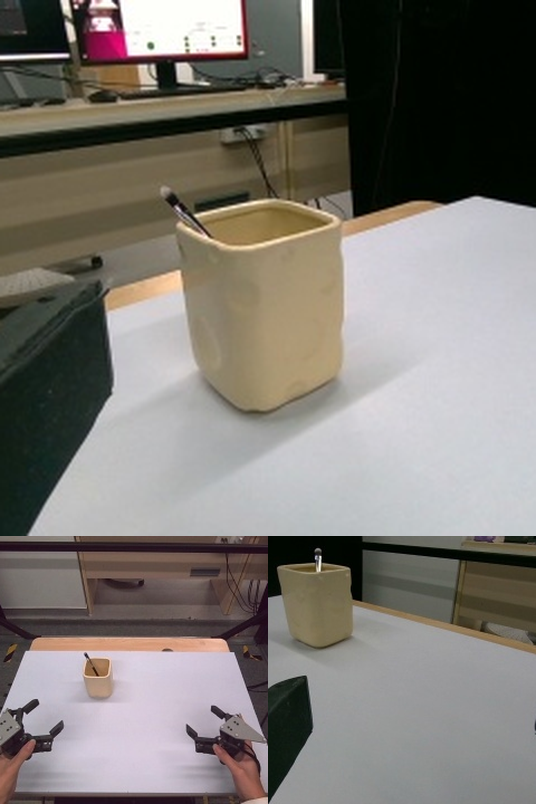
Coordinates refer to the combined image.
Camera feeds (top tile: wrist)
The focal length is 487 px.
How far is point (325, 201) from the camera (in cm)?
207.7
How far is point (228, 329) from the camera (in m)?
0.268
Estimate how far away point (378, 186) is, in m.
1.616
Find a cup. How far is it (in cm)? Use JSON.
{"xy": [260, 302], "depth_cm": 26.1}
